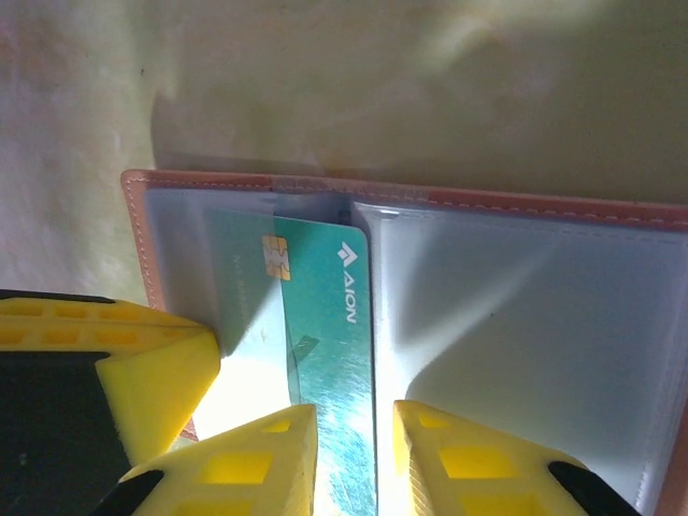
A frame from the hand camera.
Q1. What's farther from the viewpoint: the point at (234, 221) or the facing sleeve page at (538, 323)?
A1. the point at (234, 221)

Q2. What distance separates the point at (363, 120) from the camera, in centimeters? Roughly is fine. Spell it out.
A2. nine centimetres

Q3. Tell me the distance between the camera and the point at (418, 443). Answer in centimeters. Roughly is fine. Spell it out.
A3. seven centimetres

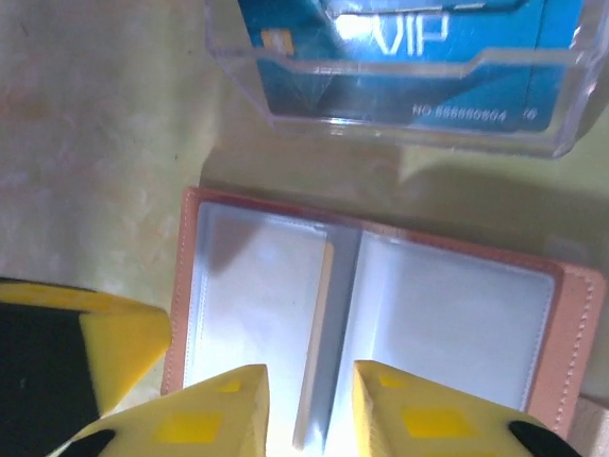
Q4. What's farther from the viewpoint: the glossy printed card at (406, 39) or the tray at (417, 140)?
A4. the tray

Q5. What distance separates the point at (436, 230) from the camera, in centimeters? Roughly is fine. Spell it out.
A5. fourteen centimetres

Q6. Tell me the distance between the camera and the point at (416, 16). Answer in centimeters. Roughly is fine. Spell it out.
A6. eleven centimetres

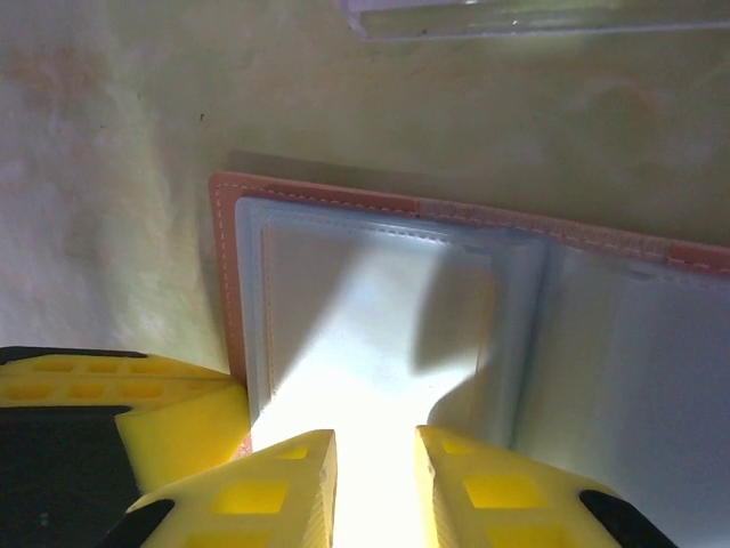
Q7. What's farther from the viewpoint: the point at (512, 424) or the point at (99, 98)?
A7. the point at (99, 98)

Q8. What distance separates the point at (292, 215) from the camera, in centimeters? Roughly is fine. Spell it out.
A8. ten centimetres

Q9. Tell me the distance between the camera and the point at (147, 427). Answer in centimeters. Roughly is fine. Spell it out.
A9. ten centimetres

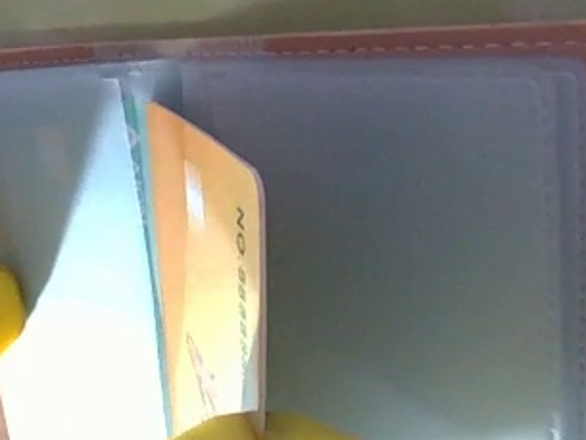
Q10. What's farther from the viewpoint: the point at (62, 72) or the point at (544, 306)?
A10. the point at (62, 72)

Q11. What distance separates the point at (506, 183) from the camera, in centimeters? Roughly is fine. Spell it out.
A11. ten centimetres

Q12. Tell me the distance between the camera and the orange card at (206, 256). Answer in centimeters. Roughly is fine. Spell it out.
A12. twelve centimetres

